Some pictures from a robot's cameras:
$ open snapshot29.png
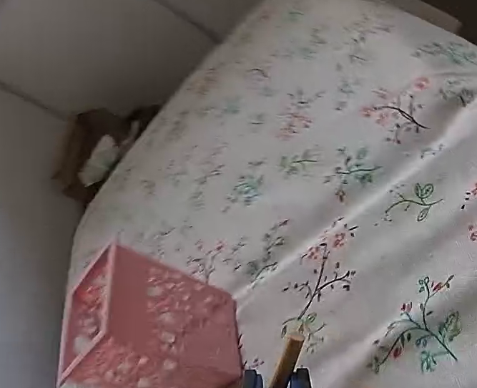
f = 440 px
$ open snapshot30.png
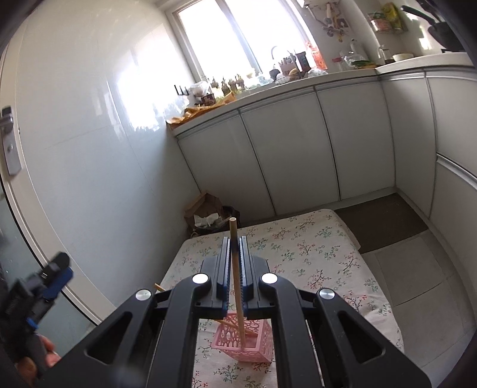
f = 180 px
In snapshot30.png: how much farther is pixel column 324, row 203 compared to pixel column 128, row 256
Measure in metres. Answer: 0.410 metres
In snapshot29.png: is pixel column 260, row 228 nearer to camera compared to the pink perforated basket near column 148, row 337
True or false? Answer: False
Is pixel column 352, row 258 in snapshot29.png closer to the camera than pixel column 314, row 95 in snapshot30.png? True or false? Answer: True
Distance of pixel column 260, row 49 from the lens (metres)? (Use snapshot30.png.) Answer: 1.143 metres
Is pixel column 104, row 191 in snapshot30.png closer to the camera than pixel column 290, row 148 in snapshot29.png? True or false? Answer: False
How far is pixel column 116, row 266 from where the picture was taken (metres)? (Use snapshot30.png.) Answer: 0.488 metres
